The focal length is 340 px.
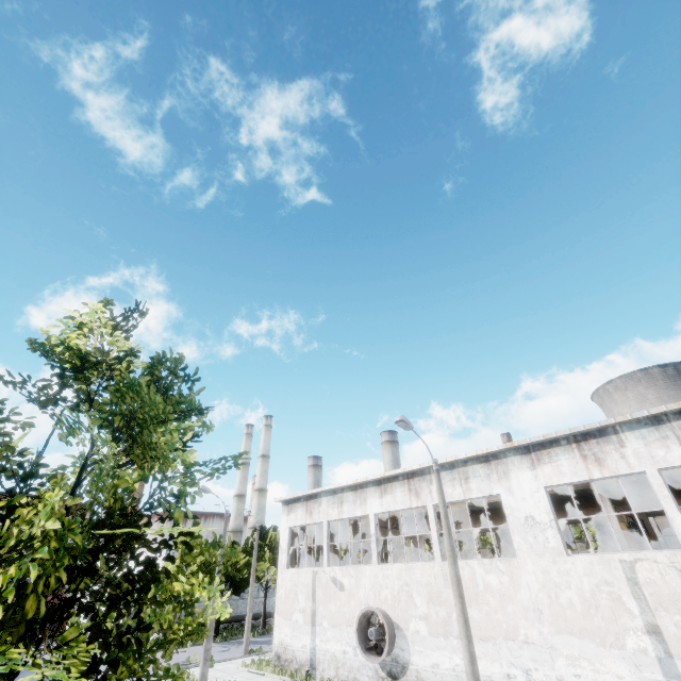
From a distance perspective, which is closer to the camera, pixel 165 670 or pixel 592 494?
pixel 165 670

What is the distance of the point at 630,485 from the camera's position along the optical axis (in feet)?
83.8

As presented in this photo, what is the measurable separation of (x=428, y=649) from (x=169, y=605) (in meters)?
16.7

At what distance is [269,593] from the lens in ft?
163

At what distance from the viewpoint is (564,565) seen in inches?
541

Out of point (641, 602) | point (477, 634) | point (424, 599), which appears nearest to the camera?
point (641, 602)

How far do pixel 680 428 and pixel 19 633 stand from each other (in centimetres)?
1870

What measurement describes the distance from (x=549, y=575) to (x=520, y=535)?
5.29 ft

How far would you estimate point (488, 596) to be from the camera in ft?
49.5

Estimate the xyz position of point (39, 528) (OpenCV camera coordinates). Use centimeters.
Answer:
(-299, 187, 338)

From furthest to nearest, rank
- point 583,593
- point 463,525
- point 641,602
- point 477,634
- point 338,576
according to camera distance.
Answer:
1. point 463,525
2. point 338,576
3. point 477,634
4. point 583,593
5. point 641,602

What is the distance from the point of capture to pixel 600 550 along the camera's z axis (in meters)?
32.7

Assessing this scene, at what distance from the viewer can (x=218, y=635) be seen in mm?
33344

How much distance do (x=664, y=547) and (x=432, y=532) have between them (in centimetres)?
8484

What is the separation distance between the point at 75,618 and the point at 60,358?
3625 mm

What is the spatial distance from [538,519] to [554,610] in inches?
125

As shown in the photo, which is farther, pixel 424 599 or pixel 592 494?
pixel 592 494

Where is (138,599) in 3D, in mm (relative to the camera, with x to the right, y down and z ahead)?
(-2429, 3121, 4102)

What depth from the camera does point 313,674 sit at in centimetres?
1942

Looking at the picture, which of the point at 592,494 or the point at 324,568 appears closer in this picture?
the point at 324,568

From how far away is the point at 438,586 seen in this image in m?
16.7

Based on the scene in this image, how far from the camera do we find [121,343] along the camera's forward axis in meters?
6.01

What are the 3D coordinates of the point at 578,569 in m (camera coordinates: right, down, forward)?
(9.36, 9.03, 13.41)
